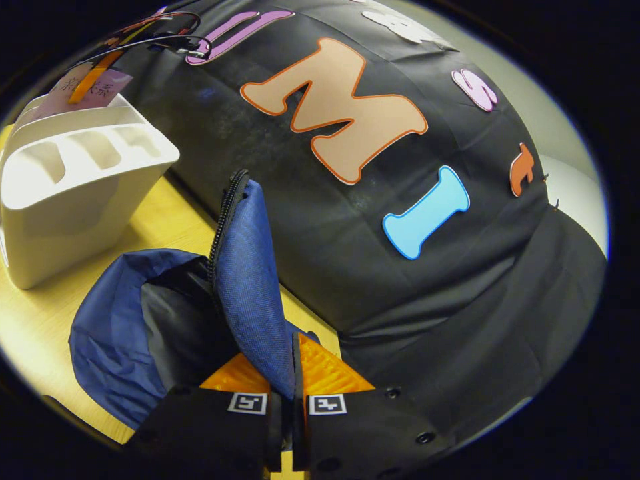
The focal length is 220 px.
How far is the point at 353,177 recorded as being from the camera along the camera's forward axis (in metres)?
0.503

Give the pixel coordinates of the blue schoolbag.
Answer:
[117, 333]

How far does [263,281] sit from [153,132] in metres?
0.307

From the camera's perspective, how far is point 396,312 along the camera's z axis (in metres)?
0.659

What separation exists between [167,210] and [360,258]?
0.526 m

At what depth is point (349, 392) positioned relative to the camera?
2.70 inches

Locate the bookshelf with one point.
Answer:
[77,180]

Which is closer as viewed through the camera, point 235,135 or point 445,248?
point 235,135

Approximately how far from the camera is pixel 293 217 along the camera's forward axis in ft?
1.766

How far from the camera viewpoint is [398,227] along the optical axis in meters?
0.555

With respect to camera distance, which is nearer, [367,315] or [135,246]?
[135,246]

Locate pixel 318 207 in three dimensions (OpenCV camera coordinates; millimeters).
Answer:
(-3, -94, 531)

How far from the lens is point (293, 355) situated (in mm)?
100

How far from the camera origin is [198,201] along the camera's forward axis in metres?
0.529

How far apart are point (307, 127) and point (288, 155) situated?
92 mm

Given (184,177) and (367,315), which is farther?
(367,315)

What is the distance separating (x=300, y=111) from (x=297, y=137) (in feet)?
0.248

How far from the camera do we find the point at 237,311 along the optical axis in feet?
0.272

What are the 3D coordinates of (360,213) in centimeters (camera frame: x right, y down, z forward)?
(10.5, -7.7, 54.0)
